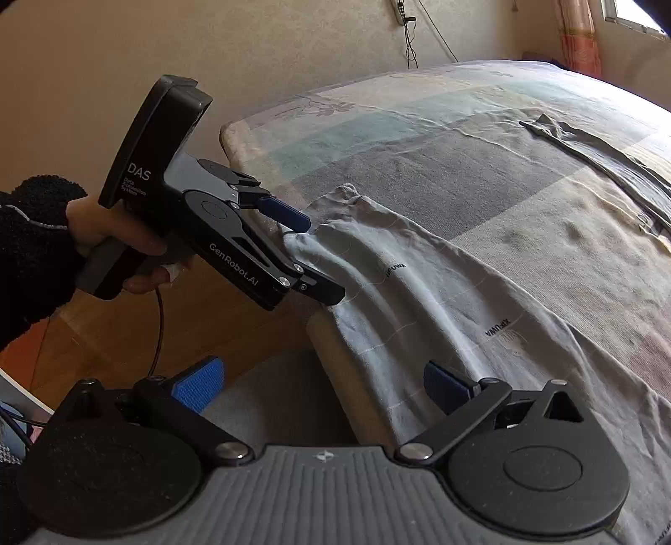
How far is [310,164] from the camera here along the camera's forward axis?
0.435 m

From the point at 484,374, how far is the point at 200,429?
0.154 metres

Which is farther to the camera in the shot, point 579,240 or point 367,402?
point 579,240

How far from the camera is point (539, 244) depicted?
211 mm

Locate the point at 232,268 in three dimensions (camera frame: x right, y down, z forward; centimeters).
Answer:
(-5.0, -1.1, 16.5)

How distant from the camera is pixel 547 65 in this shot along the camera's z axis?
0.940 metres

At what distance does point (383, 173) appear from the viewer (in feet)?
1.162

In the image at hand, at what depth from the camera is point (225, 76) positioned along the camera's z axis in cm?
116.7

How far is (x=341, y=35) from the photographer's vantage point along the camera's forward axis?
3.972 ft

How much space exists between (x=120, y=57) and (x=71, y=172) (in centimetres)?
61.9

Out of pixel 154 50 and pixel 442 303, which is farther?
pixel 154 50

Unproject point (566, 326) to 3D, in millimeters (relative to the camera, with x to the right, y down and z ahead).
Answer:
(150, 24, 151)

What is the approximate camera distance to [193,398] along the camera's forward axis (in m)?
0.102

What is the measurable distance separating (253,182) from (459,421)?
0.264m

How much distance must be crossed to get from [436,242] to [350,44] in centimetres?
159.5

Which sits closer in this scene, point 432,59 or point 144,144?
point 144,144

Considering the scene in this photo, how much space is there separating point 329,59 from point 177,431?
170.8 centimetres

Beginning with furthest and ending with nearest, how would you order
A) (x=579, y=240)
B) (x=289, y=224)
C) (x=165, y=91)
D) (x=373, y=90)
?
(x=373, y=90), (x=289, y=224), (x=579, y=240), (x=165, y=91)

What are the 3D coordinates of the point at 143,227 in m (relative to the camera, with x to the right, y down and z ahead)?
(-0.120, -0.040, 0.178)

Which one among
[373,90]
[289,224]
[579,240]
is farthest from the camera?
[373,90]

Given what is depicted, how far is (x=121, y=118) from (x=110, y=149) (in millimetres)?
168

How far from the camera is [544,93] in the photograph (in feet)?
1.660

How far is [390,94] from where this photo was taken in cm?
64.6
